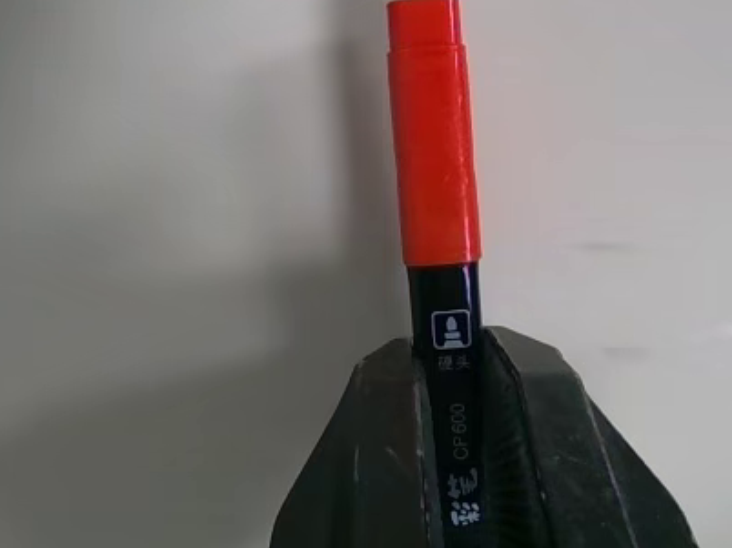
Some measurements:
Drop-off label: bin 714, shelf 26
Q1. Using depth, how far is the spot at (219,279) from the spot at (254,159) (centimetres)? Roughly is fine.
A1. Just about 2 centimeters.

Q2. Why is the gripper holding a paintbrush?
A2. It isn't a paintbrush; the gripper is holding a marker pen.

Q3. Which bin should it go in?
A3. It should go in bin 714.

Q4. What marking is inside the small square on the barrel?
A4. A white pen-tip icon

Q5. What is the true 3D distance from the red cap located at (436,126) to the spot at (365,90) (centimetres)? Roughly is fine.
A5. Straight line: 2 centimeters.

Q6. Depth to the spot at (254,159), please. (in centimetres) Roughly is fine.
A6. I'd estimate 11 centimeters.

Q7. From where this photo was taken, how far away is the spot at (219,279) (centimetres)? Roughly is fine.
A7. It's about 11 centimeters away.

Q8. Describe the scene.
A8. A dark gripper holds a marker pen upright in the frame, with its red-orange end pointing away from the jaws. Behind it is a plain, pale grey surface with soft shadows on the left.

